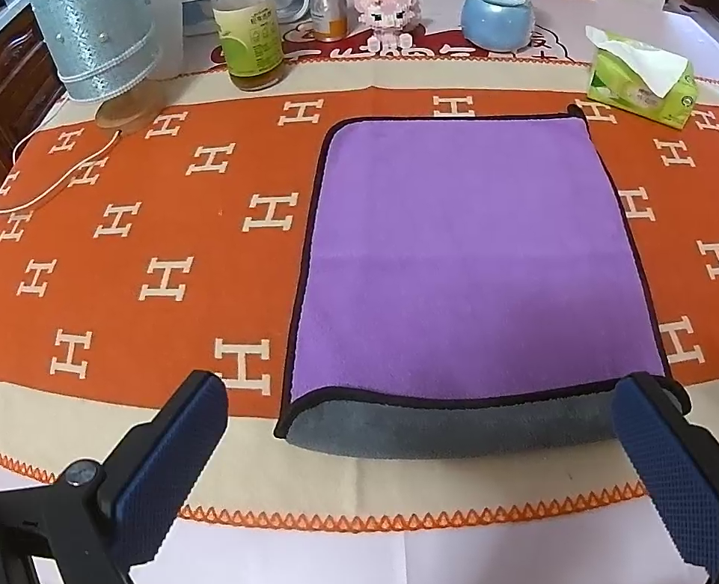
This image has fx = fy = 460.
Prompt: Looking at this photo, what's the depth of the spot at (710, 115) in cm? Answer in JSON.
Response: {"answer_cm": 45.2}

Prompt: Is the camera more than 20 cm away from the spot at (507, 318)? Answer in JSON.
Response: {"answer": true}

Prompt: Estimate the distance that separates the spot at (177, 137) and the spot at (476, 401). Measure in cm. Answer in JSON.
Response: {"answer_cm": 43.4}

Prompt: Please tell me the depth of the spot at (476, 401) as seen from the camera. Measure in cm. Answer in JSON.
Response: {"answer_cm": 30.6}

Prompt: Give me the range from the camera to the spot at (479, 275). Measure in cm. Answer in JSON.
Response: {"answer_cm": 36.2}

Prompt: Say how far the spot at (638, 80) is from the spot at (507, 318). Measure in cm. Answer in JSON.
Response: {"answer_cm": 33.2}

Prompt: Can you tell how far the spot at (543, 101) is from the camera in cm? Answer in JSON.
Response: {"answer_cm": 47.7}

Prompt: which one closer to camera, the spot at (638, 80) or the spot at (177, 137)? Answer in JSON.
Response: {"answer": "spot at (638, 80)"}

